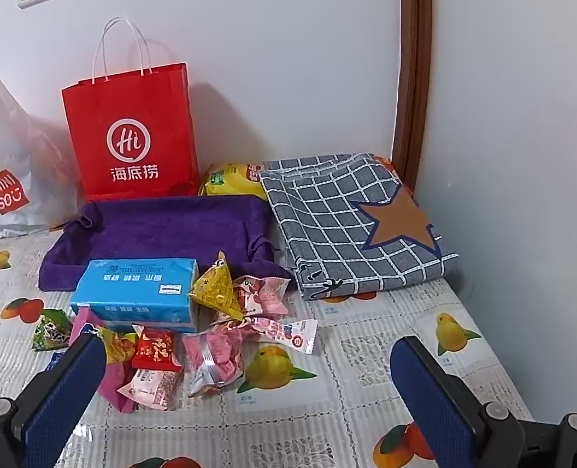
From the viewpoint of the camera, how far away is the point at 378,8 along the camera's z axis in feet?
1.941

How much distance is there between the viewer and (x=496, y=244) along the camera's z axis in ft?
1.689

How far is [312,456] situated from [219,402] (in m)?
0.111

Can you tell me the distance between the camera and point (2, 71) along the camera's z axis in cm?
47.4

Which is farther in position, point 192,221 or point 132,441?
point 192,221

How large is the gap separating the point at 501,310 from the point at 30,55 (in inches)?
41.56

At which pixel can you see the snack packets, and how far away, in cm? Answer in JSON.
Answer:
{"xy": [219, 359], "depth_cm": 31.5}

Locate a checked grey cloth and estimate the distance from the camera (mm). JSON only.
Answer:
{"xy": [351, 225], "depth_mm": 569}

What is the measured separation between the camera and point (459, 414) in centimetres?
6.9

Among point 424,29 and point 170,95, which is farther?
point 424,29

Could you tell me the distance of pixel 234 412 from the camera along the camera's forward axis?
30.2cm

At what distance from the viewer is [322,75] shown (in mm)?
658

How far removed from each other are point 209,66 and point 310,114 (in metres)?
0.237

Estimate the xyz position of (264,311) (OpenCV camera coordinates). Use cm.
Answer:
(-2.9, 9.5, 40.6)

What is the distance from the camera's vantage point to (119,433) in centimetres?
26.4

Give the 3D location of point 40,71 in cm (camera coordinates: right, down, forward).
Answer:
(-51.4, -35.6, 50.8)

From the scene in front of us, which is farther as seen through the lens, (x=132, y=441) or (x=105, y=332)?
(x=105, y=332)

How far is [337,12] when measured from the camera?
1.925 ft

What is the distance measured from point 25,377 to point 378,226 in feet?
1.903
